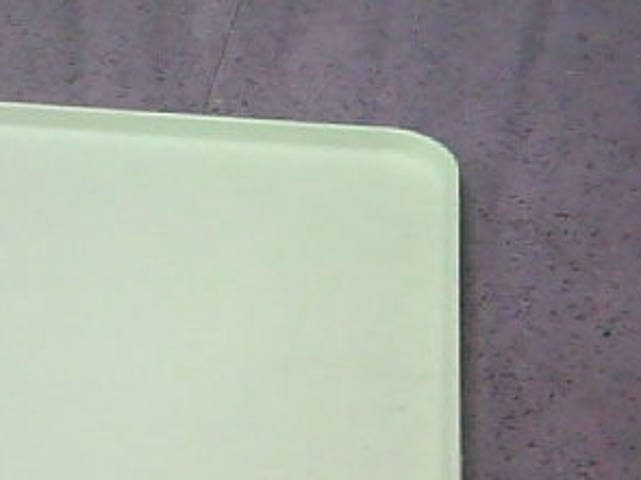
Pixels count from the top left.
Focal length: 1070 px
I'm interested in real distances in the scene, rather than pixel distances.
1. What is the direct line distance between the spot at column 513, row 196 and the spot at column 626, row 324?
Roughly 9.2cm.
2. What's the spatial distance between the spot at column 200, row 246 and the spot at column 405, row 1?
Roughly 26.9cm.
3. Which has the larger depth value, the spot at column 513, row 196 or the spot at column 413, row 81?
The spot at column 413, row 81.
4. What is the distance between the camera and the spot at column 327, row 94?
Roughly 56.6cm.
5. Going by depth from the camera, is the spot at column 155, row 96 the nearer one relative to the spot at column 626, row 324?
No.
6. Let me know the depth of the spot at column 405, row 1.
Roughly 65.6cm.
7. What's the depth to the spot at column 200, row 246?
Roughly 45.4cm.
